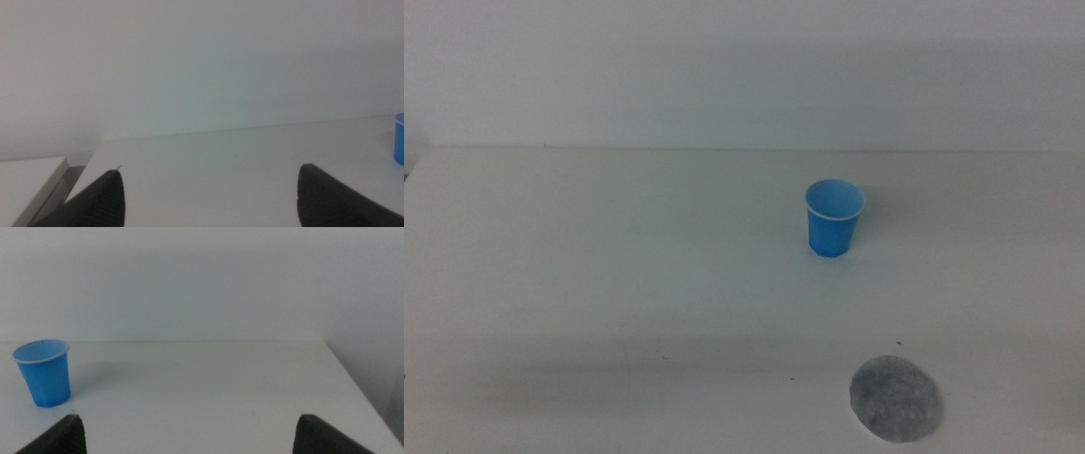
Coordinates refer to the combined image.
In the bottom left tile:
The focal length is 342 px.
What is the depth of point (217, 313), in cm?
62.8
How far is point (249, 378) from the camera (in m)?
0.520
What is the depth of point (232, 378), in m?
0.522
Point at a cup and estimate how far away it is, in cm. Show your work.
Location: (43, 373)
Opposite edges: (35, 341), (64, 402)
Size in the image = √((64 − 35)² + (402 − 341)²) = 68 px
Real size ≈ 9.5 cm
Depth = focal length × real size ÷ size in the image = 342 × 9.5 ÷ 68 = 47.8 cm
